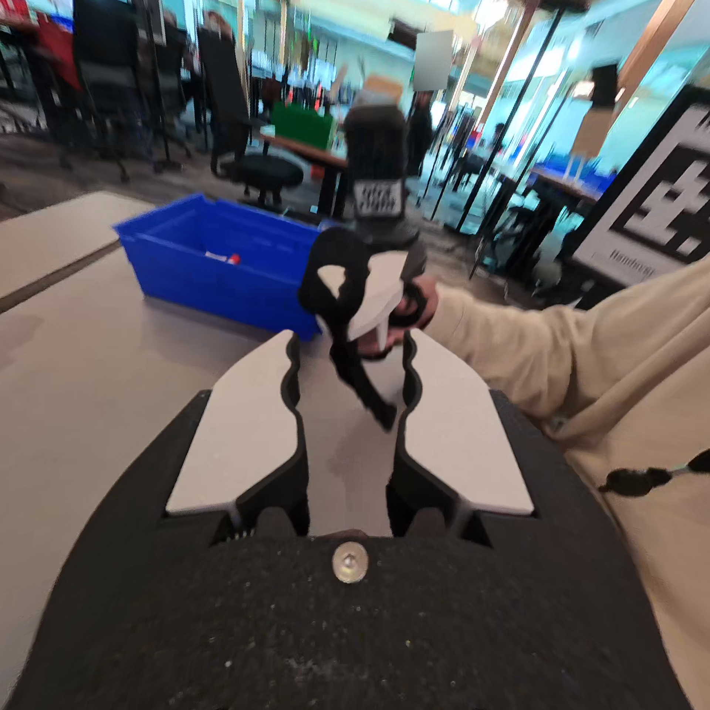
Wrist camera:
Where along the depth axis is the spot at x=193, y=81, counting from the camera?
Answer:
352 cm
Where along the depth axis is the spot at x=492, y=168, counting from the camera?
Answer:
336 cm
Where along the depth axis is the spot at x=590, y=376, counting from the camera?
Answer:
39 cm
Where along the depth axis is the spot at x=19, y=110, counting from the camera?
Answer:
298 cm
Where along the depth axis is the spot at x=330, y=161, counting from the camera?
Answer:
157 cm
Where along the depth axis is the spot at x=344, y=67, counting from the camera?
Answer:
232 cm
